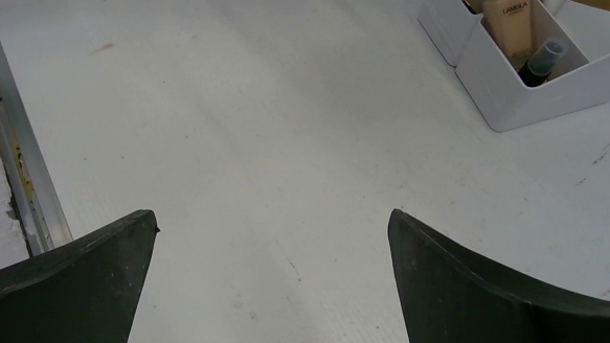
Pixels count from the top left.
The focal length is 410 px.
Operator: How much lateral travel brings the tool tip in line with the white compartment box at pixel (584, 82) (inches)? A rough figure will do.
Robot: right 11 in
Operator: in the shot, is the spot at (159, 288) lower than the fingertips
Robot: yes
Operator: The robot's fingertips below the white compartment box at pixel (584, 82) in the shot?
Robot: yes
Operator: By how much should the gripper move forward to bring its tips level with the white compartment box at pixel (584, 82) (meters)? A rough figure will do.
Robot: 0.22 m
